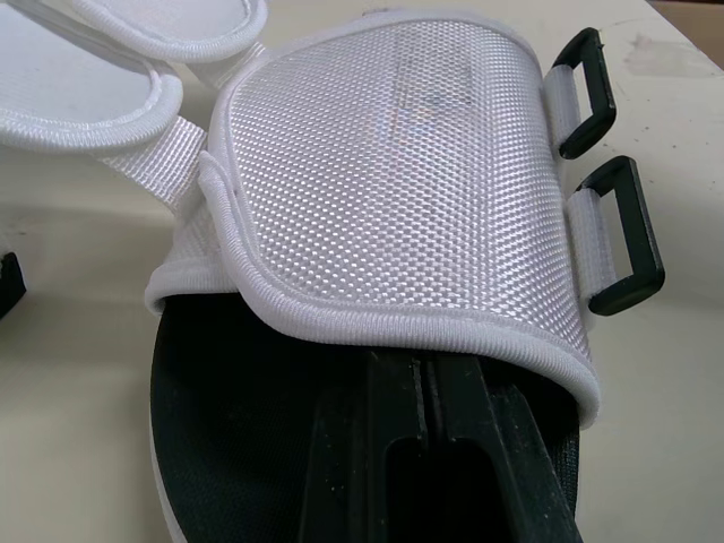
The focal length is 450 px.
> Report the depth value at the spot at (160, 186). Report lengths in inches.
Roughly 4.4 inches.
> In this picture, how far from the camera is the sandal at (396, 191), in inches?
Roughly 3.5 inches.
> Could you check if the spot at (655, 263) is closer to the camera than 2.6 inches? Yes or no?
No.
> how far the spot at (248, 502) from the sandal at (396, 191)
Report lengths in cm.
Roughly 6.7 centimeters.
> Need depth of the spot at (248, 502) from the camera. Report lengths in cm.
Roughly 8.6 centimeters.
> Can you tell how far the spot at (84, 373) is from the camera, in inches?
Roughly 4.7 inches.
